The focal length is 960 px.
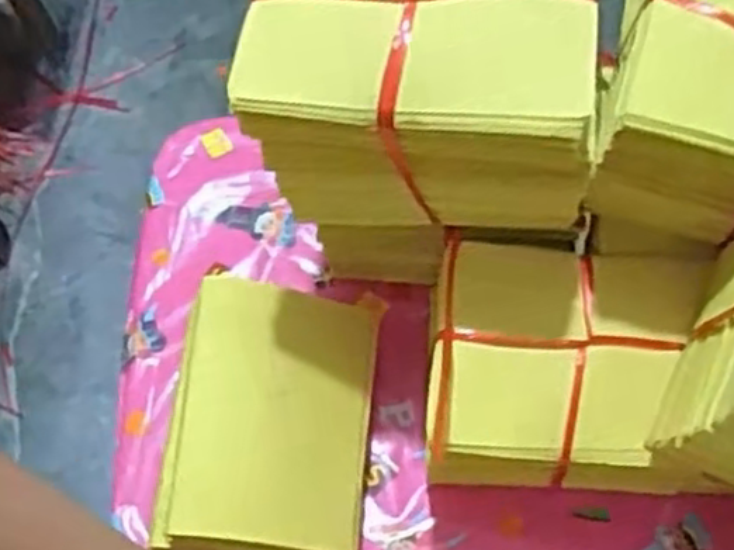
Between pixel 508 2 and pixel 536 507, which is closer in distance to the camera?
pixel 508 2

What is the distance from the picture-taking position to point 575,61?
16.92 inches

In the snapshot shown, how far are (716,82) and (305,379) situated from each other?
0.936 feet

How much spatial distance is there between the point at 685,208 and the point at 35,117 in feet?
4.292

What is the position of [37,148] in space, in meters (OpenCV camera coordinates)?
(-0.517, -0.194, 1.579)

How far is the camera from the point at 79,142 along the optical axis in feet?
5.185

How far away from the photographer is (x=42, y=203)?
1553 millimetres

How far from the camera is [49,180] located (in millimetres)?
1562

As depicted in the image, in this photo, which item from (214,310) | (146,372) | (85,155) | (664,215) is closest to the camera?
(664,215)

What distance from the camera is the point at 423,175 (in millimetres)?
487

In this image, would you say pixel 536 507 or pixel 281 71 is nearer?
pixel 281 71

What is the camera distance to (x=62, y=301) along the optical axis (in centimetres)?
147.4

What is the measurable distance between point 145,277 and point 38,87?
3.348 ft

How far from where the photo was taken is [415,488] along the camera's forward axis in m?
0.617

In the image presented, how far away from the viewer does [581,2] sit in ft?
1.453

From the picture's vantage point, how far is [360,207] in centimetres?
54.0

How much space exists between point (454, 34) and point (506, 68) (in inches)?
1.19

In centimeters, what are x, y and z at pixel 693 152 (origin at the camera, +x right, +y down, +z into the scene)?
(15.0, -5.5, 43.9)

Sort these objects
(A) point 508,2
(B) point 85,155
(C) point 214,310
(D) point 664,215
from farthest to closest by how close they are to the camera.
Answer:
(B) point 85,155
(C) point 214,310
(D) point 664,215
(A) point 508,2

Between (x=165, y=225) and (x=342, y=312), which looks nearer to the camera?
(x=342, y=312)

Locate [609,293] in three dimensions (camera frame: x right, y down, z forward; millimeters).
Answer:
(138, 11, 539)

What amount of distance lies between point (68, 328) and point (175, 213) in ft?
2.676

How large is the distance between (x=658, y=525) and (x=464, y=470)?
13.5cm
